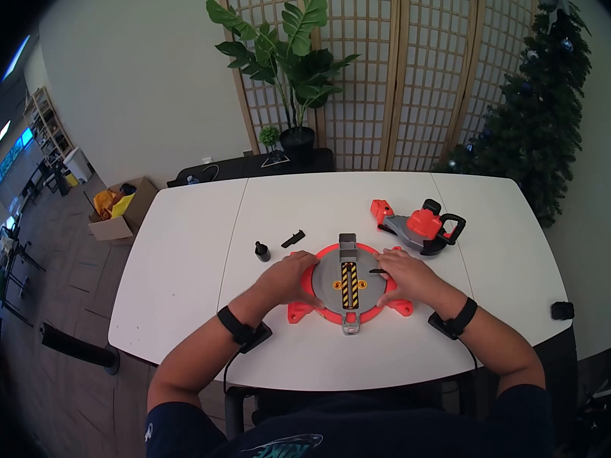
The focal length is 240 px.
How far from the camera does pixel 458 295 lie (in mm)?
312

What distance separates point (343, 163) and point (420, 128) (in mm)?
513

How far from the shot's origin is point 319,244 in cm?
56.2

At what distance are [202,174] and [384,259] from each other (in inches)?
46.96

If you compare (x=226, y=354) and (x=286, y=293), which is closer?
(x=226, y=354)

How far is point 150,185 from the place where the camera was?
152.4 cm

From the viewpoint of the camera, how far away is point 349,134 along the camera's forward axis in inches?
48.44

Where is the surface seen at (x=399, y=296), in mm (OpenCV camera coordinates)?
(171, 124, 393)

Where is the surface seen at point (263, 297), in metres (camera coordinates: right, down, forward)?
(-0.068, 0.107, 0.353)

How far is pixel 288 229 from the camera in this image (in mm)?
596

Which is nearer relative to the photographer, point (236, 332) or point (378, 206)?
point (236, 332)

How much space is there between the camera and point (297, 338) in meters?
0.44

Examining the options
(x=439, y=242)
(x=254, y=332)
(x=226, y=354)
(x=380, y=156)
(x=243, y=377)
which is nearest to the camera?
(x=226, y=354)

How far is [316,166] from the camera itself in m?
1.25

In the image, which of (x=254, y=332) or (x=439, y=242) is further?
(x=439, y=242)

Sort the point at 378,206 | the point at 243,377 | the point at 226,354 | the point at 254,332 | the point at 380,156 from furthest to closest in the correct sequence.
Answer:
1. the point at 380,156
2. the point at 378,206
3. the point at 243,377
4. the point at 254,332
5. the point at 226,354

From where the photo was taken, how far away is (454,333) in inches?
12.16

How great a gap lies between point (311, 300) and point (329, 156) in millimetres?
988

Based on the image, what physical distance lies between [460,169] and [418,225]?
79.0 cm

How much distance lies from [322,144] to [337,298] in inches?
42.22

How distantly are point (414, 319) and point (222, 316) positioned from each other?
14.74 inches

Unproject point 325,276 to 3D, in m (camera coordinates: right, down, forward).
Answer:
(0.041, 0.097, 0.470)

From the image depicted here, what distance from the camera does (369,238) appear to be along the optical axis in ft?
1.77
